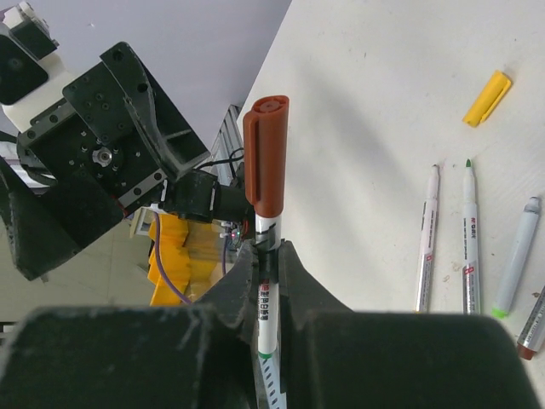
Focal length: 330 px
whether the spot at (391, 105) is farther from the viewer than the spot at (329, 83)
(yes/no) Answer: No.
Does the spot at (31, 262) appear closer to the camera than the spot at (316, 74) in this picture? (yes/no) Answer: Yes.
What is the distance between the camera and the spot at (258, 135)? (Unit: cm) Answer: 10.1 cm.
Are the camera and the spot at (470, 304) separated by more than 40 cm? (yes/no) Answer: No.
